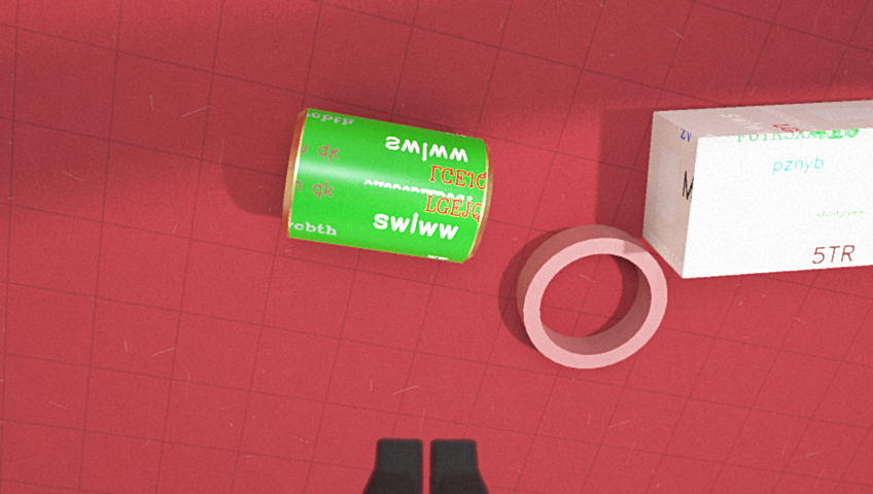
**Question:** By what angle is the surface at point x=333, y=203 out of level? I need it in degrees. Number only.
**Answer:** 3

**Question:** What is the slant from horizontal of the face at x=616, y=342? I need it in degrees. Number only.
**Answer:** 89

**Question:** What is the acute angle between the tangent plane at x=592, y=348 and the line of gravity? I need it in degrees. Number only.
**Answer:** 0

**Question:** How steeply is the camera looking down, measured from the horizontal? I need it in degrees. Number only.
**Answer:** 66

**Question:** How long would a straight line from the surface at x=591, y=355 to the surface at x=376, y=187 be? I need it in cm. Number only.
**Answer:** 20.7

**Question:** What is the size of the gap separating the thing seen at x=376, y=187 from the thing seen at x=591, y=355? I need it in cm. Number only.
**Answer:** 5.4

